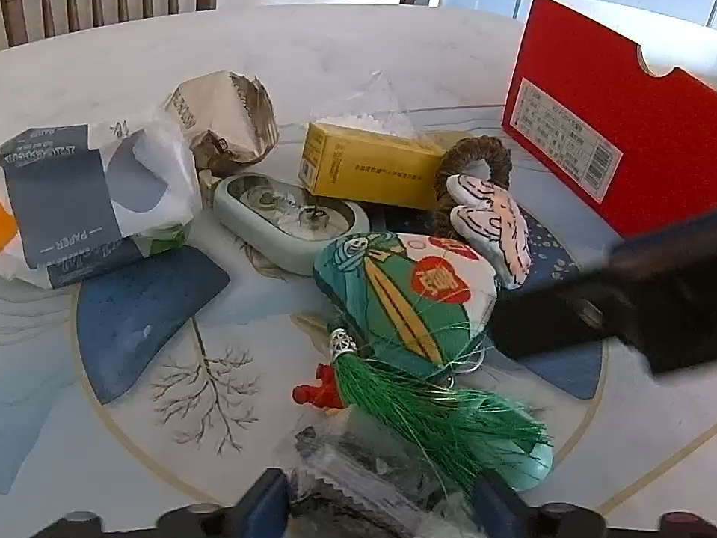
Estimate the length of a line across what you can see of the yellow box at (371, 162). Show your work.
True size ≈ 3.2 cm
Endpoints: (365, 201), (376, 133)
Apparent size = √((376 - 365)² + (201 - 133)²) = 69 px
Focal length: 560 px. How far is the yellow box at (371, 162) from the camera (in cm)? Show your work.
Depth = focal length × true size / apparent size = 560 × 3.2 / 69 = 26.0 cm
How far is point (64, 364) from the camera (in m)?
0.196
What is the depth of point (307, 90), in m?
0.378
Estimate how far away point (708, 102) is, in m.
0.239
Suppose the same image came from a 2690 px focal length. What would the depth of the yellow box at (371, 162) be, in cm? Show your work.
Depth = focal length × true size / apparent size = 2690 × 3.2 / 69 = 124.8 cm
